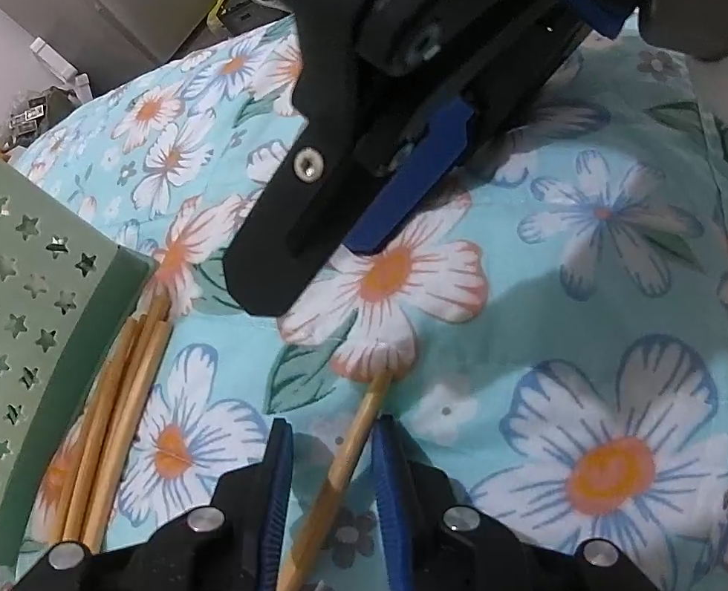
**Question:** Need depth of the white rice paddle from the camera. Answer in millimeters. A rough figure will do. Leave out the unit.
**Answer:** Not in the image.

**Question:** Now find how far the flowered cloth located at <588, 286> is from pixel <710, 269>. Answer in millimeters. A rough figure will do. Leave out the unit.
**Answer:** 35

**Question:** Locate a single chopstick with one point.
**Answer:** <319, 517>

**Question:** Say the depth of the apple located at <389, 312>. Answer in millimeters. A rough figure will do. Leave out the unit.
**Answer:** Not in the image.

